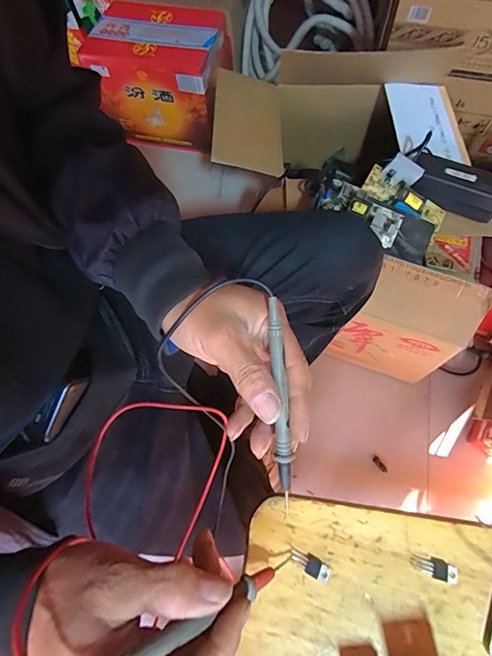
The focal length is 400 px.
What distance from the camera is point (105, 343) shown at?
434mm

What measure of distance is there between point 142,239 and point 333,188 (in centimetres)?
38.1

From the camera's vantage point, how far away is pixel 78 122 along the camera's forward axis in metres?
0.311

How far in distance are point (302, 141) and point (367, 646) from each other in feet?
3.164

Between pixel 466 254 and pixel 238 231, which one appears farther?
pixel 466 254

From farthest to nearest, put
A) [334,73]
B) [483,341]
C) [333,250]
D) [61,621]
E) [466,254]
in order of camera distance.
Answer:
[483,341]
[334,73]
[466,254]
[333,250]
[61,621]

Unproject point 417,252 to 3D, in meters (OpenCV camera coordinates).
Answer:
(0.260, -0.120, 0.582)

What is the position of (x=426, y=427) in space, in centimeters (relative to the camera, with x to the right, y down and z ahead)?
(37.4, 19.1, 86.0)

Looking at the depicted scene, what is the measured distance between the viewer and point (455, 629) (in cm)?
29.8

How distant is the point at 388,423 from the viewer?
884mm

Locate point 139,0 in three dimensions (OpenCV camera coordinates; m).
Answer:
(-0.288, -0.885, 0.942)

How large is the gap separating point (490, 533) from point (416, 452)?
22.06 inches

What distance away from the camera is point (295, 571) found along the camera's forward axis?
0.314 meters

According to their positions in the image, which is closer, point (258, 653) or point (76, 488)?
point (258, 653)

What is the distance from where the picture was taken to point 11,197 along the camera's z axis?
0.267 meters

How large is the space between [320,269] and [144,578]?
1.128 ft

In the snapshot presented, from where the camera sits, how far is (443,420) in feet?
2.854

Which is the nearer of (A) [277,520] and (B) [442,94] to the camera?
(A) [277,520]

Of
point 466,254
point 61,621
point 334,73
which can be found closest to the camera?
point 61,621

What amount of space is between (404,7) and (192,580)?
0.941 m

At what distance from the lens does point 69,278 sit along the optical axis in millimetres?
378

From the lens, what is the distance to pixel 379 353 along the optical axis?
777 millimetres

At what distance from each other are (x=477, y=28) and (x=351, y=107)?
28.5 cm
